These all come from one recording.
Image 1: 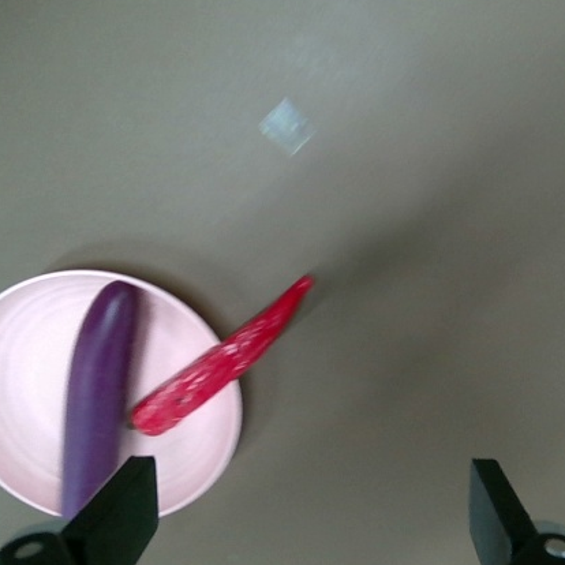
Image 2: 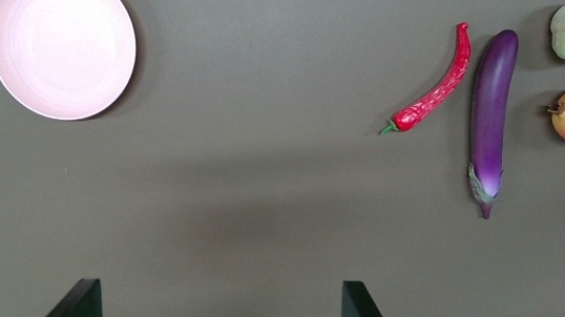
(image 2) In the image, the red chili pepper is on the right.
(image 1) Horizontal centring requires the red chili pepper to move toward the right.
